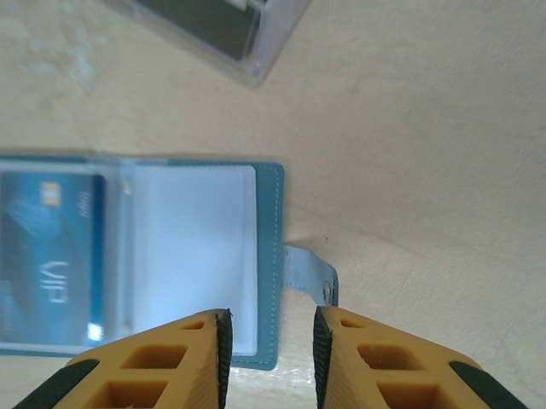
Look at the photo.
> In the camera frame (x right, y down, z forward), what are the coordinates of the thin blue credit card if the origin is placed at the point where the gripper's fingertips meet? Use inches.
(-4.3, -1.1, 2.8)
